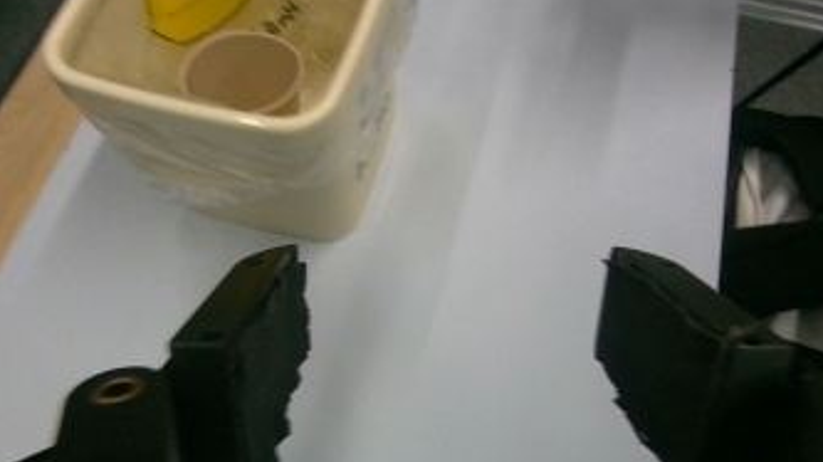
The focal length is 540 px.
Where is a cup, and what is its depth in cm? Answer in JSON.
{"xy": [245, 72], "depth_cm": 36.3}
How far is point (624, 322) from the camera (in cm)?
9.3
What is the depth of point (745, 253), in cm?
38.3
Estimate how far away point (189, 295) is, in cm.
37.9
